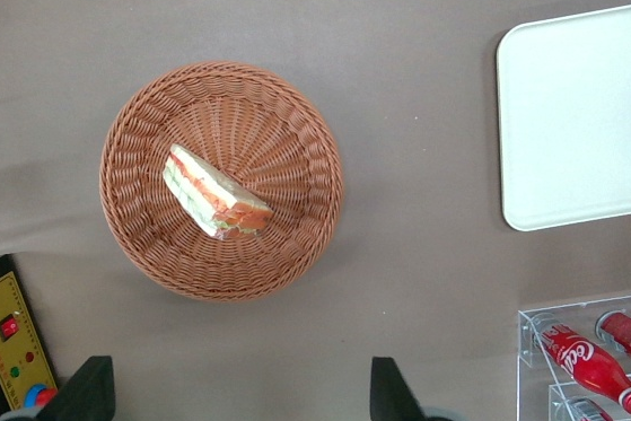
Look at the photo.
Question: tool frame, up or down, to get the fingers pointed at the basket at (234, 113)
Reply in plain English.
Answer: In the gripper frame, the vertical direction toward the basket at (234, 113) is up.

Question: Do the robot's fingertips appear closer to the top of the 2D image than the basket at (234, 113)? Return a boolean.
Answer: False.

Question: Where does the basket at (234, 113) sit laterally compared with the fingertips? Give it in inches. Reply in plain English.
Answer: The left/right gap between the gripper fingers and the basket at (234, 113) measures 1.6 inches left.

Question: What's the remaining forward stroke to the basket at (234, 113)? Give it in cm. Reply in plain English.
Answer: The gripper's remaining advance to be level with the basket at (234, 113) is 41.3 centimeters.

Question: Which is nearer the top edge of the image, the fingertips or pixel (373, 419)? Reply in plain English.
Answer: The fingertips are nearer the top of the image than pixel (373, 419).

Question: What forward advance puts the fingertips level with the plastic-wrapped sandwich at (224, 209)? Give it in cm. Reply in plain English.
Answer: To be level with the plastic-wrapped sandwich at (224, 209), the gripper must still advance 31.0 centimeters.

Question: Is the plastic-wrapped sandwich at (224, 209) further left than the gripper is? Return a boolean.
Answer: True

